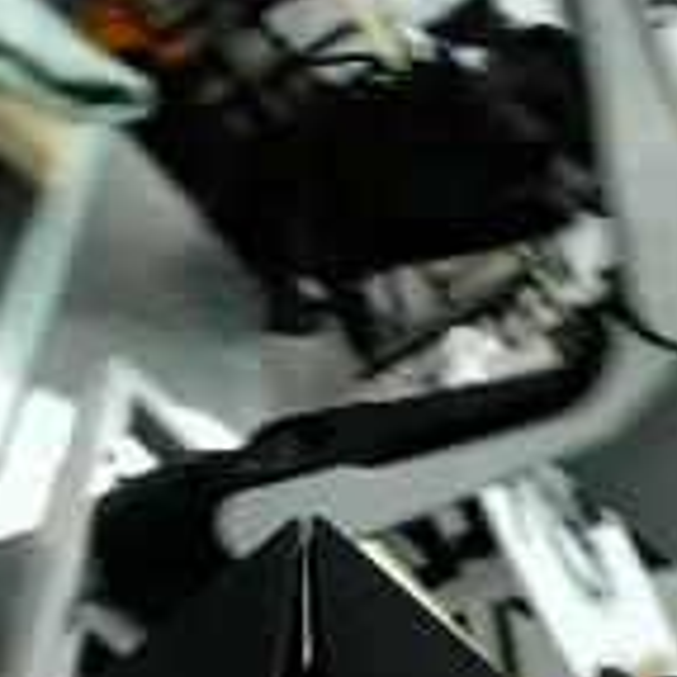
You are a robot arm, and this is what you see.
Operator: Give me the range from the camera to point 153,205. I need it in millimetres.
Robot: 1057 mm
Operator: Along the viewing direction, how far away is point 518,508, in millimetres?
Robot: 1619 mm
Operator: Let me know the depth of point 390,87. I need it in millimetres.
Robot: 1685 mm
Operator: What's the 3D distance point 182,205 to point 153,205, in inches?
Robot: 2.4 in
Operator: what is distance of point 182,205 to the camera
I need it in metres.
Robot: 1.115 m
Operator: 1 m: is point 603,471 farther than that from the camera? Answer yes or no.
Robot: yes
